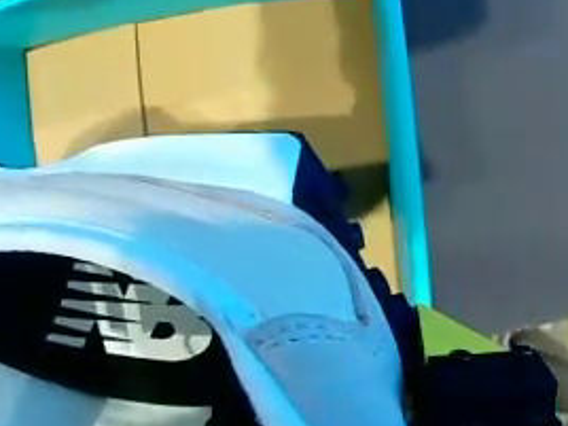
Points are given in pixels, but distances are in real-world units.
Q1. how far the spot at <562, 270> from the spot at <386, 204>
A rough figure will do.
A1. roughly 7 inches

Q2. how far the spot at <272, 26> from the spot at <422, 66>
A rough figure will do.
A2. roughly 5 inches

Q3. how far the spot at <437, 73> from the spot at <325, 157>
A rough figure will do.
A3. roughly 5 inches

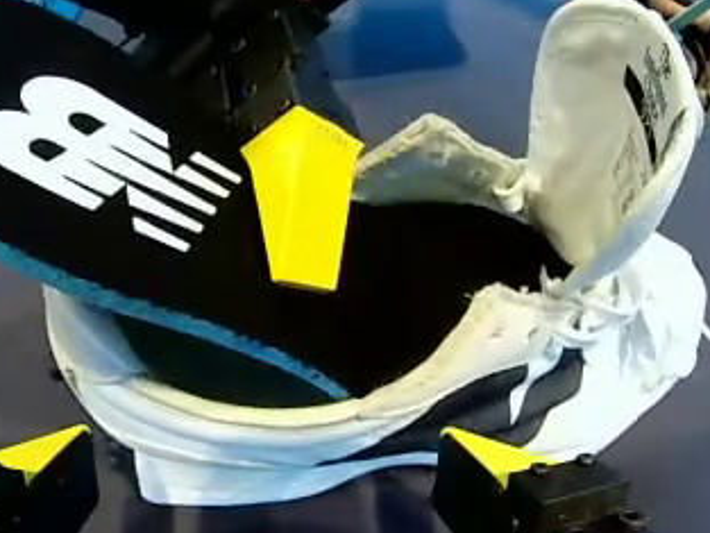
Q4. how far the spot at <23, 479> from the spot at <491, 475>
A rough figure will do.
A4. roughly 3 inches

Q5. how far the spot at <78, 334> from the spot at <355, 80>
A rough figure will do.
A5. roughly 12 inches

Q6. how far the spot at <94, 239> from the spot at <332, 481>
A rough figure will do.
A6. roughly 6 inches

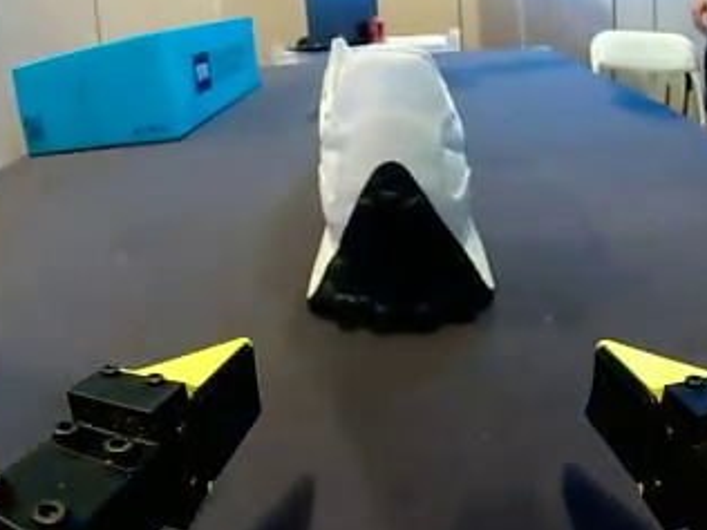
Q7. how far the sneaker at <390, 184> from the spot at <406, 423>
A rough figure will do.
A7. roughly 4 inches

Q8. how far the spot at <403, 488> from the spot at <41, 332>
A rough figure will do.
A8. roughly 9 inches

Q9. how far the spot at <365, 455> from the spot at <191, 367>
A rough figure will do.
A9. roughly 4 inches

